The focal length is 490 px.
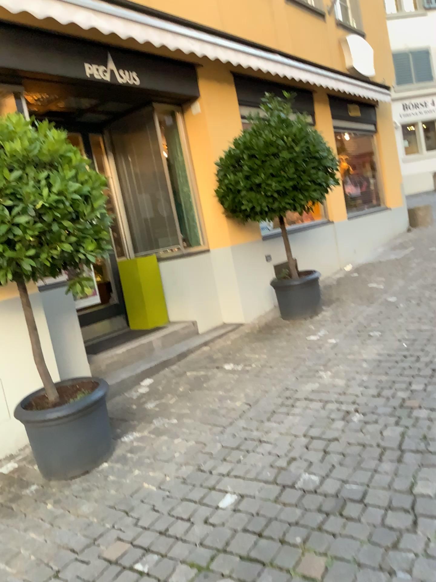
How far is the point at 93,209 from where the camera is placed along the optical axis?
2637mm

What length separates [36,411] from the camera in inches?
109

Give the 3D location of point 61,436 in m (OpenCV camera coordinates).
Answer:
(-0.89, 0.87, 2.79)

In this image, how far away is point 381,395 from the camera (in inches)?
120

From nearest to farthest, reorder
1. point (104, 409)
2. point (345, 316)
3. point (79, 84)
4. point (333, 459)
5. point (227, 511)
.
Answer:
point (227, 511)
point (333, 459)
point (104, 409)
point (79, 84)
point (345, 316)

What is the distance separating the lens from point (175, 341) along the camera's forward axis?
495cm

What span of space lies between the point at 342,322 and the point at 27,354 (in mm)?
2907

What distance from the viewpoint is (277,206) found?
485cm

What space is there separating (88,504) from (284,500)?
1.04m

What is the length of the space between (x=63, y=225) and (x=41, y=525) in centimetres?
151

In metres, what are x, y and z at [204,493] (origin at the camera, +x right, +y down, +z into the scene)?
(-0.06, 1.04, 2.42)

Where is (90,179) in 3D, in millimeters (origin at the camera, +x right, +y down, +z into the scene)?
(-699, -582, 2693)

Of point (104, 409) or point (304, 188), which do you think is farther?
point (304, 188)

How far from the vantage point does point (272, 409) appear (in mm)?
3207

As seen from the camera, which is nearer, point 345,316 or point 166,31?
point 166,31

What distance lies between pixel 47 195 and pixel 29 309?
1135 mm

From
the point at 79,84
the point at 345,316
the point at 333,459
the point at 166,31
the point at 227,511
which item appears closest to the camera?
the point at 227,511

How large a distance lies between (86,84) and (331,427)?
342 centimetres

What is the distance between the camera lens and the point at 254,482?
242cm

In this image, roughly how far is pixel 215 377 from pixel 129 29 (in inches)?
120

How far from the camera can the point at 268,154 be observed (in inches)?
190

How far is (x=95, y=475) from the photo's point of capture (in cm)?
284

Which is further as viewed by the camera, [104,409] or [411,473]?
[104,409]
